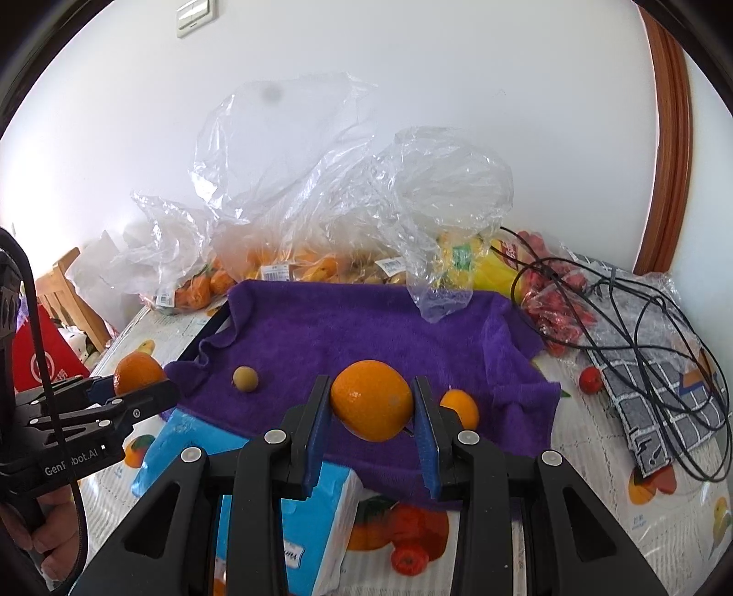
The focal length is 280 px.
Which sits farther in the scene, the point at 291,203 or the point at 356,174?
the point at 291,203

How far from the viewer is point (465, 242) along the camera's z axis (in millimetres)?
272

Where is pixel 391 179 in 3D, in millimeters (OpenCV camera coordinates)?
(13, -84, 165)

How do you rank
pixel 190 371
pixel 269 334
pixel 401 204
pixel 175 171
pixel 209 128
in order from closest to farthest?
pixel 401 204
pixel 209 128
pixel 190 371
pixel 269 334
pixel 175 171

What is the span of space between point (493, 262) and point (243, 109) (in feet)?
1.09

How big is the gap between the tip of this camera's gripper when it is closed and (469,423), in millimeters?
103

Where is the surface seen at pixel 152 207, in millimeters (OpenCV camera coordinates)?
(-272, -128, 253)

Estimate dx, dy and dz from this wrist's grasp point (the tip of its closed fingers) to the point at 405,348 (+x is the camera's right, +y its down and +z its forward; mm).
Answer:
(33, 1, 157)

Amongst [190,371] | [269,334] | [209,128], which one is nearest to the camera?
[209,128]

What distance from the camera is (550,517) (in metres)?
0.04

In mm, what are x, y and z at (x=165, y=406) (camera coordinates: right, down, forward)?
(-129, 59, 134)

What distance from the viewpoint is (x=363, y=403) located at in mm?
98

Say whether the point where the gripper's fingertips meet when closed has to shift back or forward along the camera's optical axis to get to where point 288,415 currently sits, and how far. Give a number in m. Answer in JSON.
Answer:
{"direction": "back", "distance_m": 0.040}

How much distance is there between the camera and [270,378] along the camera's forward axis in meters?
0.27

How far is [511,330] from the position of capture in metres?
0.25

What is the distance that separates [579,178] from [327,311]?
0.44 meters

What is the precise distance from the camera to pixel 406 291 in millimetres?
313

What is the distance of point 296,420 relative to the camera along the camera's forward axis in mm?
86

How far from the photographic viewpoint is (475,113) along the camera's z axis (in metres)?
0.30

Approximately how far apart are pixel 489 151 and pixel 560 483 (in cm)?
18.3

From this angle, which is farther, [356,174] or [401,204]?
[356,174]

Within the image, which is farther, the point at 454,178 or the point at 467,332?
the point at 467,332

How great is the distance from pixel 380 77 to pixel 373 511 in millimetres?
478

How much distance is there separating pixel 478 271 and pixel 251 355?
27.9cm

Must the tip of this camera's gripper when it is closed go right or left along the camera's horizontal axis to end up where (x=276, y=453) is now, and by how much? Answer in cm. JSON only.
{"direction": "left", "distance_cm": 2.8}

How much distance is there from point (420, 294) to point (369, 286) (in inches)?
3.67

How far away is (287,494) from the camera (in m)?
0.06
